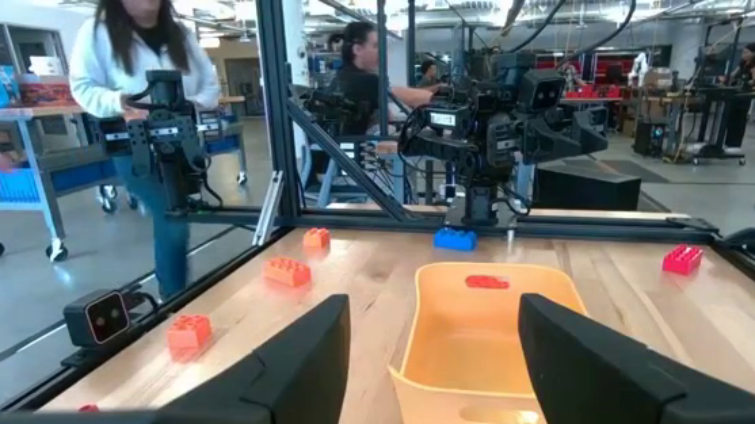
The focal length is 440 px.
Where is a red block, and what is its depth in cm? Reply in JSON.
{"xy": [681, 263], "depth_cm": 60.5}
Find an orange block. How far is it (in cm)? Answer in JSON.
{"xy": [286, 270], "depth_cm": 61.1}
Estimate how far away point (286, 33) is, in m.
0.77
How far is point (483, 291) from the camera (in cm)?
43.1
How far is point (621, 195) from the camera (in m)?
2.57
